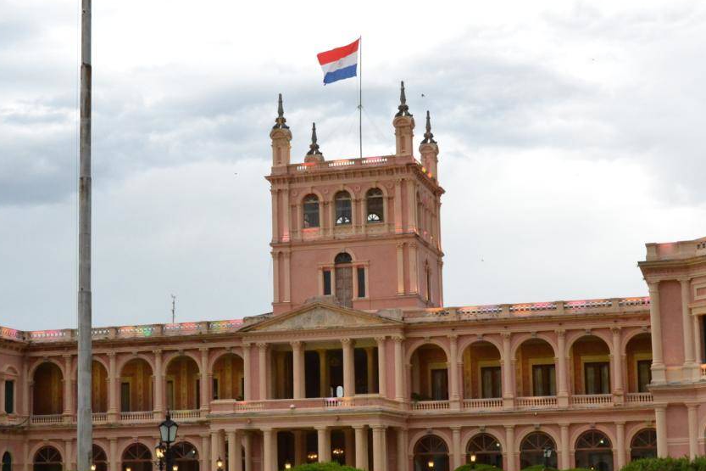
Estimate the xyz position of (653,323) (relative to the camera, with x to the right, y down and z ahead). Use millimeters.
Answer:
(12151, 3583, 52653)

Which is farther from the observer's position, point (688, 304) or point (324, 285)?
point (324, 285)

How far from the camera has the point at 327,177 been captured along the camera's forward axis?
232 ft

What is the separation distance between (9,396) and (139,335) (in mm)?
7966

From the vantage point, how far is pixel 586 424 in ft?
208

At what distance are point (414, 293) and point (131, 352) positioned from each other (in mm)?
15993

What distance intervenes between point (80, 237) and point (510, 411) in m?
43.1

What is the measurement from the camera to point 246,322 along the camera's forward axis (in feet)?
226

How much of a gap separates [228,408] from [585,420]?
57.8 feet

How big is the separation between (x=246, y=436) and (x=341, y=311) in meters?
7.93

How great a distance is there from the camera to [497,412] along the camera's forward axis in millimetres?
64456

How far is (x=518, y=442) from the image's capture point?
2539 inches

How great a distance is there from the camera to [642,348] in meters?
64.5

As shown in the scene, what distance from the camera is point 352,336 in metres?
64.7

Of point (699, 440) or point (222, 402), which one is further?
point (222, 402)

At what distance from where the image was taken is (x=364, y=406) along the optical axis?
204ft

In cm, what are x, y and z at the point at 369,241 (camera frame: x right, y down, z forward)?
(90, 33, 6954)

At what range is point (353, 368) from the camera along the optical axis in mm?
64945

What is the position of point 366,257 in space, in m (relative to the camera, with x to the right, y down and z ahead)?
(0.72, 1.20, 69.61)

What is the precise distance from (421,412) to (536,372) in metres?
6.58

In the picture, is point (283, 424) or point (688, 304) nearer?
point (688, 304)
